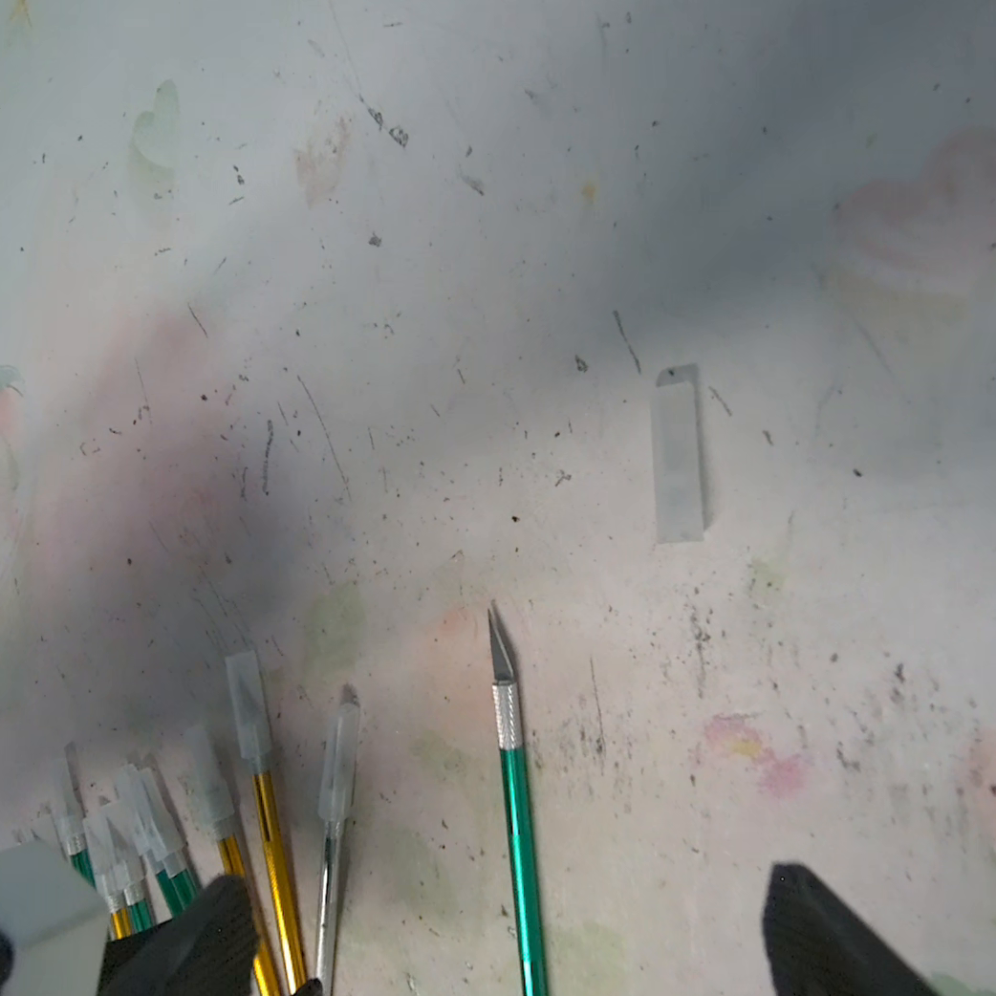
If arms enter from the left and right edges of the photo and the nearer arm always does the grasp, should the right arm take the loose cap at (680, 462)?
yes
Suppose the lens faces south horizontally: is the loose cap at (680, 462) more to the east or west of the image centre?
west
